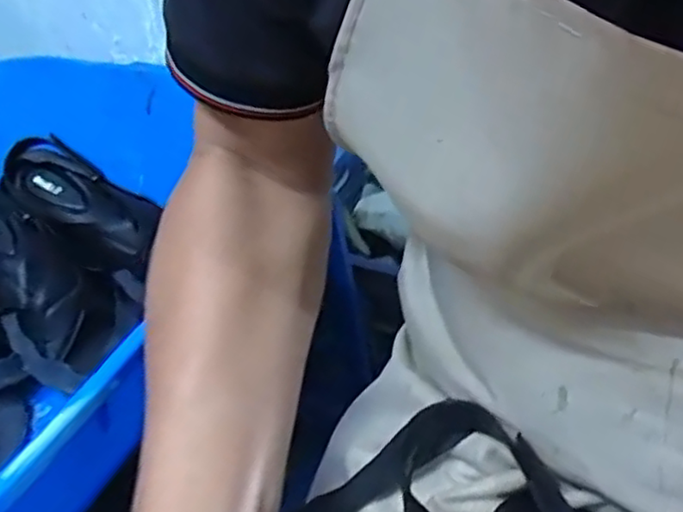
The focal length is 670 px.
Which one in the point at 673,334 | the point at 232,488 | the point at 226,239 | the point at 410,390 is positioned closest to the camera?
the point at 673,334

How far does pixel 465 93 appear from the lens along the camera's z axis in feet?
0.592

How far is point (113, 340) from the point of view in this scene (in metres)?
0.637

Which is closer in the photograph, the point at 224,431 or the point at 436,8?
the point at 436,8

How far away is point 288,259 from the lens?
0.350m

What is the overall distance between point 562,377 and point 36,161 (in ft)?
1.903

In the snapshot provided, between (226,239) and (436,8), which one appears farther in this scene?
(226,239)

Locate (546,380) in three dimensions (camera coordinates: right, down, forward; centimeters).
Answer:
(8.9, 5.3, 28.3)

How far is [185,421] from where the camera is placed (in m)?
0.302

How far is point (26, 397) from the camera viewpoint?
2.037ft

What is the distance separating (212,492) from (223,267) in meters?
0.098

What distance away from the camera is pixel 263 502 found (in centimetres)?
30.6

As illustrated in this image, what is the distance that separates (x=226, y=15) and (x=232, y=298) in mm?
128

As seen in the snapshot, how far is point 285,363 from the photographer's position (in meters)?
0.337

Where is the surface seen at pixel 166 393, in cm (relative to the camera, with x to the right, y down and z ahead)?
(-7.5, 5.9, 31.2)

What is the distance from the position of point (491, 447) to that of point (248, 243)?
6.30 inches

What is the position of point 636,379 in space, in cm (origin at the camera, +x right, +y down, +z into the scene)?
(11.7, 4.9, 25.5)

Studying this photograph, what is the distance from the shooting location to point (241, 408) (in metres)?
0.311

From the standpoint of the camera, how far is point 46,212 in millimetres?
717

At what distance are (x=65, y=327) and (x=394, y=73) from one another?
0.486 m

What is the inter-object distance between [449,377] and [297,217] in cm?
11.6

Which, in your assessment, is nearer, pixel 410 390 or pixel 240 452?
pixel 240 452

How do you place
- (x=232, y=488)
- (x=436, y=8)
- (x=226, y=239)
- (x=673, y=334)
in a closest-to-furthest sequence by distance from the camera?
(x=436, y=8), (x=673, y=334), (x=232, y=488), (x=226, y=239)
